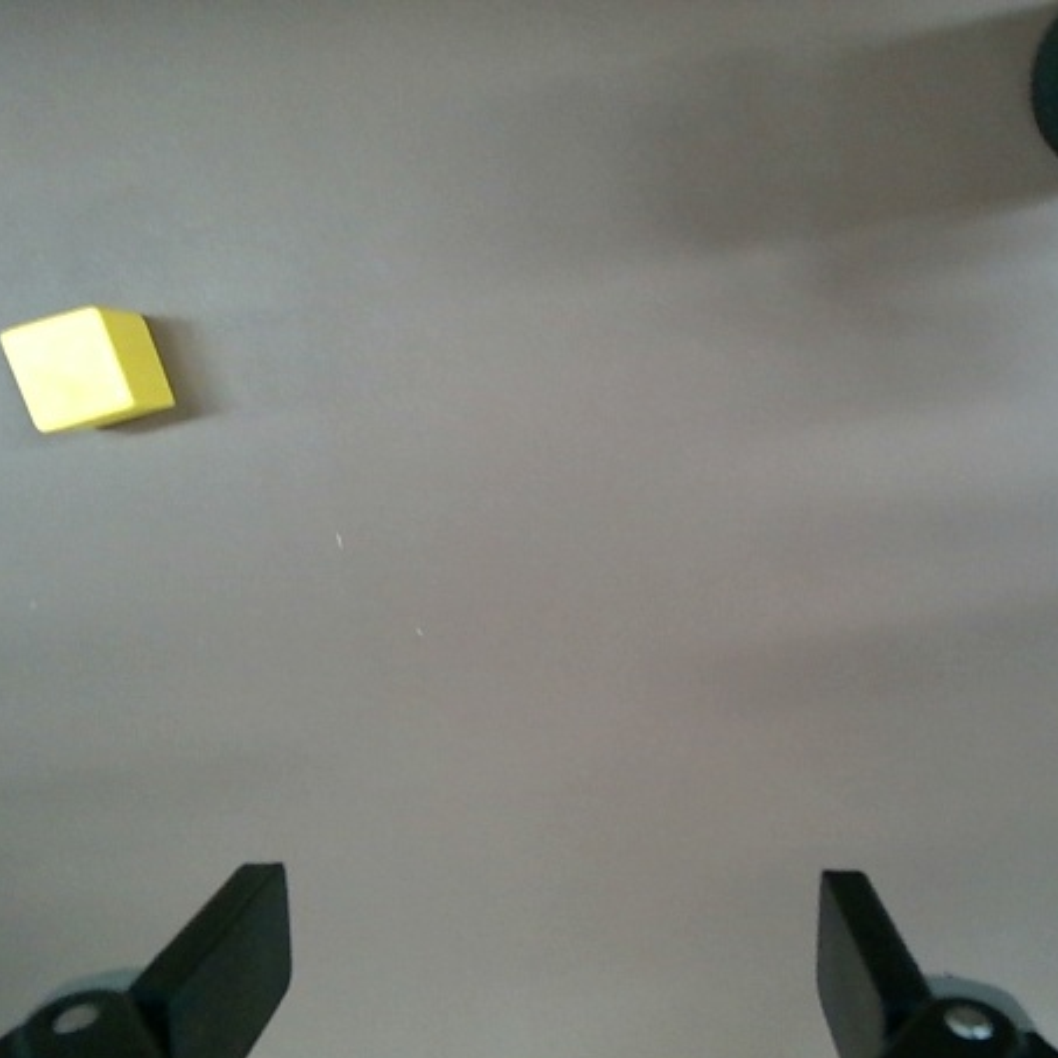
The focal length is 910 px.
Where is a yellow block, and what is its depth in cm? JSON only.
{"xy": [85, 363], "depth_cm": 42.4}
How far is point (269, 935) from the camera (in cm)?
14.4
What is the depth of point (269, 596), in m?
0.507
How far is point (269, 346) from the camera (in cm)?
48.0
